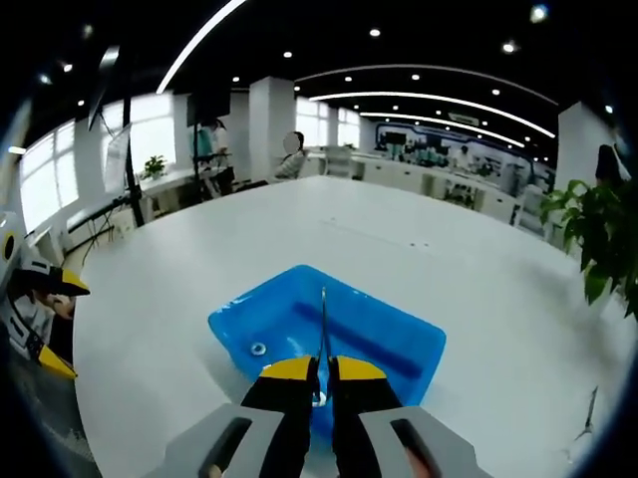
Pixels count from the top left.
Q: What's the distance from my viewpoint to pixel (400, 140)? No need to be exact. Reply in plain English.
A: Its depth is about 4.6 meters.
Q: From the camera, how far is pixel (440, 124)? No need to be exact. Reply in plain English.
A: The camera is 4.2 meters from pixel (440, 124).
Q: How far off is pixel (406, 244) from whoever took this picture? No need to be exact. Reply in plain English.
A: Around 0.4 meters.
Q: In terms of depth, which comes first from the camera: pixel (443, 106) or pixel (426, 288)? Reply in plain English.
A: Pixel (426, 288), by the look of it.
